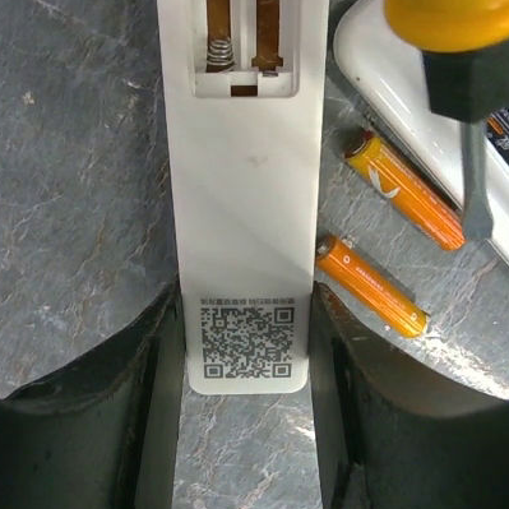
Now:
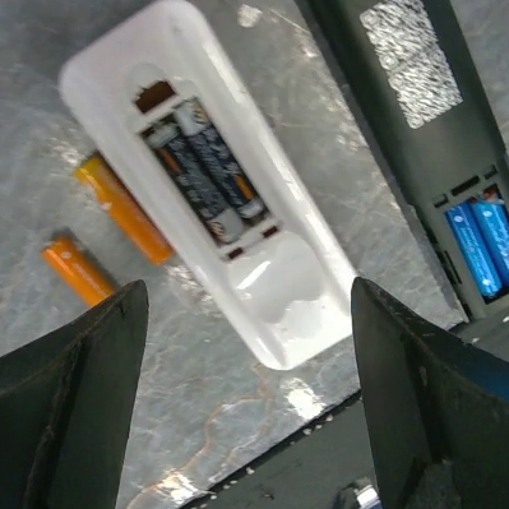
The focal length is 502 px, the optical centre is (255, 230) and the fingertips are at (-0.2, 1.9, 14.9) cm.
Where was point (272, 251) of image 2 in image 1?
out of view
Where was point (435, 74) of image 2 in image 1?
out of view
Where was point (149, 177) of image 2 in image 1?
[460, 147]
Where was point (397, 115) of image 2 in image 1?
out of view
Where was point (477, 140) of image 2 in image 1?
out of view
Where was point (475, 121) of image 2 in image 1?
out of view
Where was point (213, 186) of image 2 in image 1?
out of view
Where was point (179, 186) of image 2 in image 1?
[499, 151]
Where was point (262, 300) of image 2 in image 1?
out of view
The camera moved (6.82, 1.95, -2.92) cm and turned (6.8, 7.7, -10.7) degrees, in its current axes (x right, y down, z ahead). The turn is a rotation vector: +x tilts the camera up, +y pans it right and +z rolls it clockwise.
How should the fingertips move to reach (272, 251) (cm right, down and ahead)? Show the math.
Match in image 1: out of view, so can't triangulate
Depth by eye ≈ 16.6 cm
Right of the camera = (x − centre x) × depth / focal length = (272 − 255) × 16.6 / 502 = 0.6 cm
Down from the camera = (y − centre y) × depth / focal length = (251 − 230) × 16.6 / 502 = 0.7 cm
From the fingertips = (right, down, depth) − fingertips = (0.6, 0.7, 16.6) − (-0.2, 1.9, 14.9) = (0.8, -1.2, 1.7) cm
Would the fingertips close on that exact spot? no
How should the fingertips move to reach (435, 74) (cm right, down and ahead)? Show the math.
Match in image 1: out of view, so can't triangulate
Depth by eye ≈ 15.9 cm
Right of the camera = (x − centre x) × depth / focal length = (435 − 255) × 15.9 / 502 = 5.7 cm
Down from the camera = (y − centre y) × depth / focal length = (74 − 230) × 15.9 / 502 = -4.9 cm
From the fingertips = (right, down, depth) − fingertips = (5.7, -4.9, 15.9) − (-0.2, 1.9, 14.9) = (5.9, -6.8, 1.0) cm
Would the fingertips close on that exact spot? no
